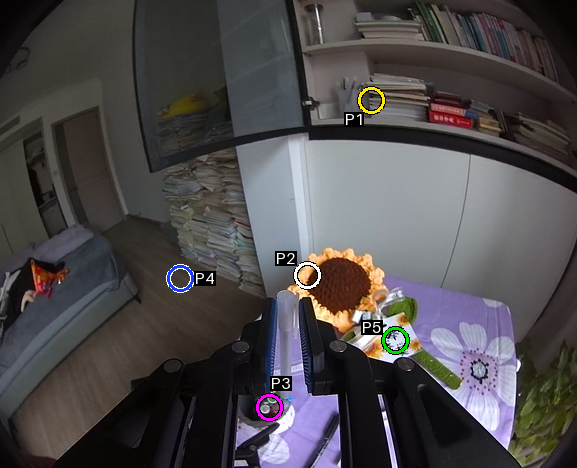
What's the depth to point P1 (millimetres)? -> 532
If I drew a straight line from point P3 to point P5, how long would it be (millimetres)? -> 253
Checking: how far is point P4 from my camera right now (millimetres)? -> 1467
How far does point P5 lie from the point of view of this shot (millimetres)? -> 334
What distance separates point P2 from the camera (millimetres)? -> 486
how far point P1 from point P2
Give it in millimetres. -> 549
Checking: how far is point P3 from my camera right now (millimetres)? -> 194
